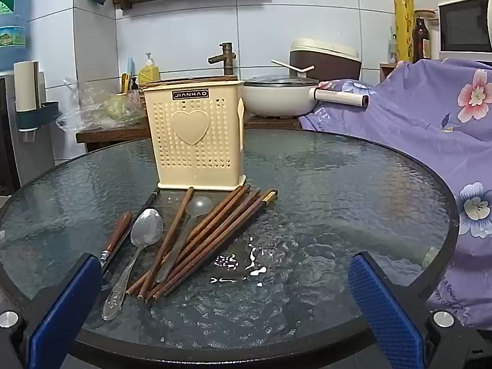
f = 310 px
Once the photo is flipped top to bottom, which side of the frame holds the purple floral cloth at pixel (x=445, y=110), right or left?
Answer:
right
If the microwave at pixel (x=464, y=26) swapped spots with whatever lies at the centre of the frame, would the microwave at pixel (x=464, y=26) head right or left?
Answer:
left
For the shortest reach from an image edge to the microwave at pixel (x=464, y=26), should the arm enter from the left or right edge?
Answer:
right
